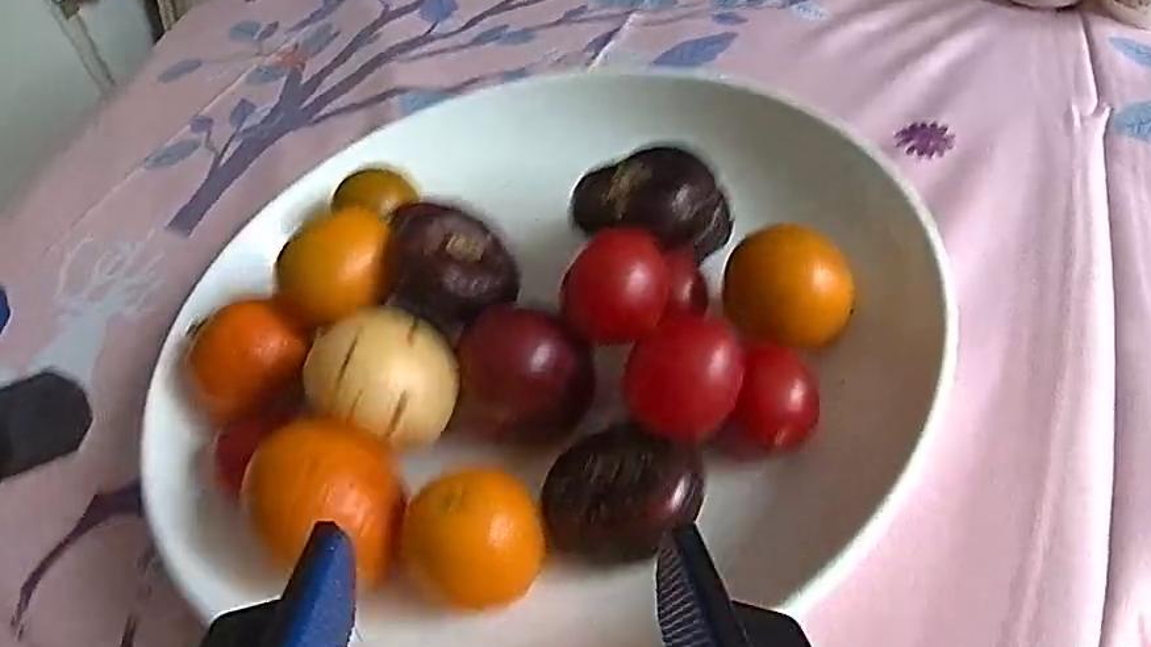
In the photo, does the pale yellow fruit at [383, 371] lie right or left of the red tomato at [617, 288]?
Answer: Left
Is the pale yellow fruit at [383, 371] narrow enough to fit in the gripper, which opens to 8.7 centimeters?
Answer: Yes
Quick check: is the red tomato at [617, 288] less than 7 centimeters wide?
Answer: Yes
